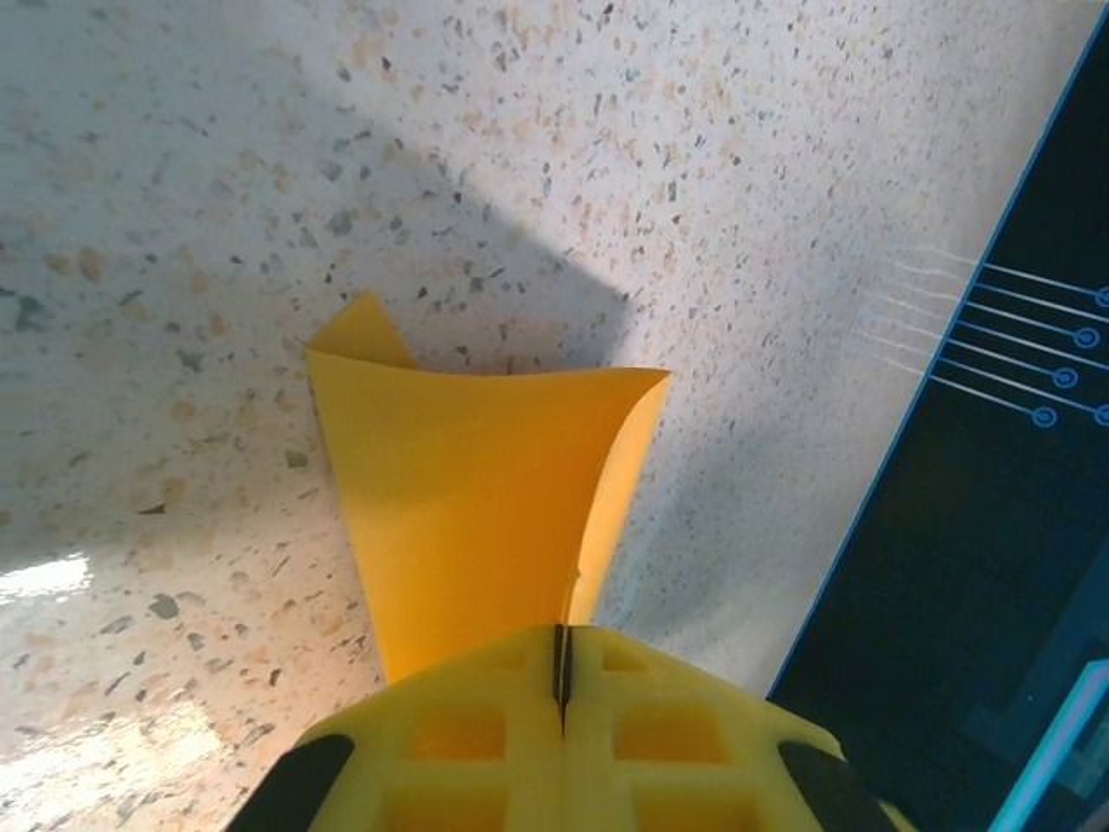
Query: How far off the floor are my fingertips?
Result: 4.5 cm
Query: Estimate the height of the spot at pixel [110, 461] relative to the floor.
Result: 0.0 cm
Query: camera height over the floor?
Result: 8.0 cm
